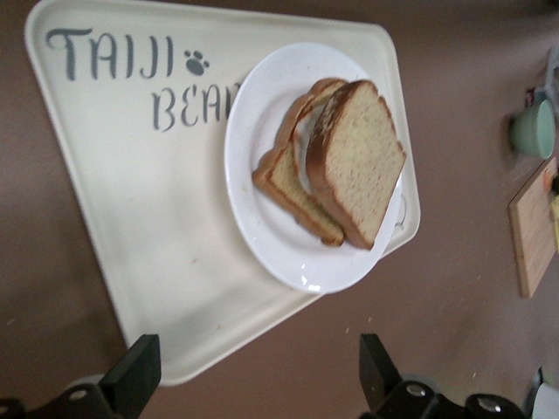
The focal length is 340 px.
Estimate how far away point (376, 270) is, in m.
0.413
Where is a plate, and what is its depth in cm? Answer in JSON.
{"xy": [293, 255], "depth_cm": 30.6}
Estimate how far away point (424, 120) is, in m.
0.486
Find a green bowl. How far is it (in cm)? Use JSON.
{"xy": [533, 130], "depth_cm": 65.9}
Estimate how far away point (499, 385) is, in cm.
66.6
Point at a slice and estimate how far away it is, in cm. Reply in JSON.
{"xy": [355, 154], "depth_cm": 27.5}
